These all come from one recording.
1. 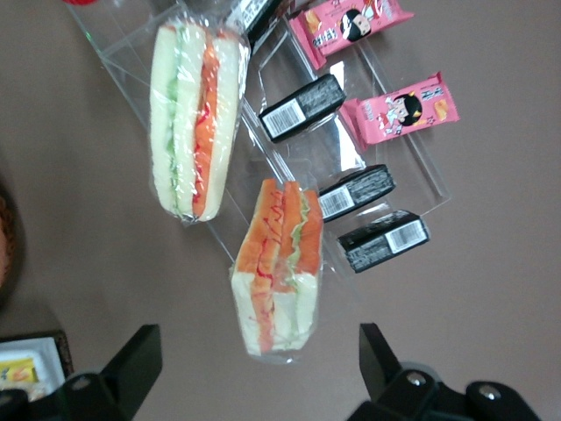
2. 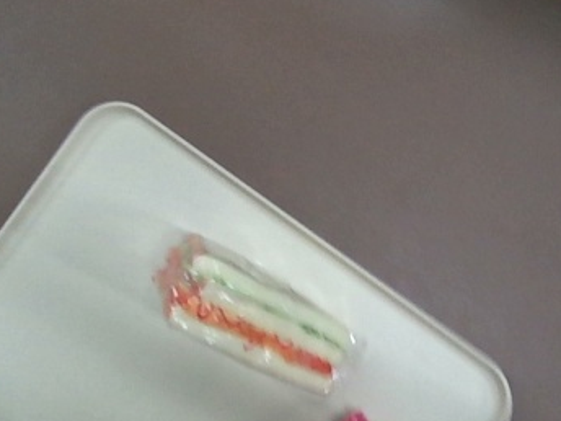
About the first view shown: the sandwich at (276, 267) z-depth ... 7 in
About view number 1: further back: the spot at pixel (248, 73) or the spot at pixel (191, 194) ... the spot at pixel (248, 73)
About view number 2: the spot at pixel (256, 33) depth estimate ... 19 in
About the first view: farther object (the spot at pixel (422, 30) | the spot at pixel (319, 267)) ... the spot at pixel (422, 30)
